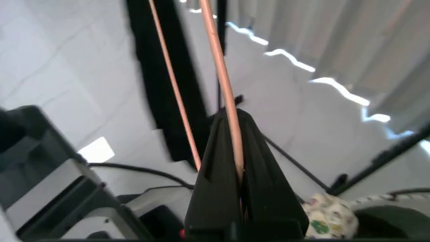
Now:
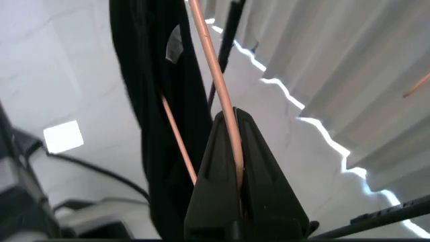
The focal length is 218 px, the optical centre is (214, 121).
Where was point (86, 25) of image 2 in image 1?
[91, 44]
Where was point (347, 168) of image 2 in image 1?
[367, 116]
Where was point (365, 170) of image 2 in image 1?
[386, 115]
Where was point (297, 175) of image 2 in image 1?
[318, 135]
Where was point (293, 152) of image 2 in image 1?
[310, 114]
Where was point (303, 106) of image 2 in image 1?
[313, 68]
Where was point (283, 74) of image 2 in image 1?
[285, 43]
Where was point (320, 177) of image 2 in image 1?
[341, 133]
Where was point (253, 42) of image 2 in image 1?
[248, 20]
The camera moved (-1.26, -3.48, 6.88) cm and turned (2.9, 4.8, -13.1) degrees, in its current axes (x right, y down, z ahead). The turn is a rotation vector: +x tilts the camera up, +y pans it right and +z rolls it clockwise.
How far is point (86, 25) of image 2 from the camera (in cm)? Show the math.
Match in image 1: (91, 44)
Lens distortion: small
Without the rotation = (91, 44) rotated by (-2.9, -4.8, 13.1) degrees = (89, 24)
Disparity in x = 89 - 86 = 3 px, too small to triangulate
Depth ≈ 155.5 cm
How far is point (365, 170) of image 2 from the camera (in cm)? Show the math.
Match in image 1: (386, 115)
Lens distortion: small
Without the rotation = (386, 115) rotated by (-2.9, -4.8, 13.1) degrees = (355, 161)
Disparity in x = 355 - 365 = -10 px
Pixels from centre = 355 - 214 = 141 px
Depth = (focal length × move right - pixels from centre × move ahead) / disparity = (218 × (-1.26) - 141 × 6.88) / (-10) = (-274.68 - 970.08) / (-10) = -1244.76 / (-10) = 124.5 cm
